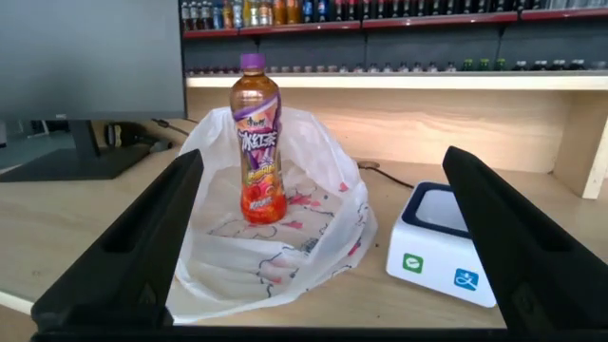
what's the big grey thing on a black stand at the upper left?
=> a computer monitor
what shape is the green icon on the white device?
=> It's a square with rounded corners.
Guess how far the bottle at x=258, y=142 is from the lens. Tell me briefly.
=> From the viewpoint of this photo, the bottle at x=258, y=142 is 39.1 centimetres away.
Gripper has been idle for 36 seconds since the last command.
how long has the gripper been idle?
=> 36 seconds
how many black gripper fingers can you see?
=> two
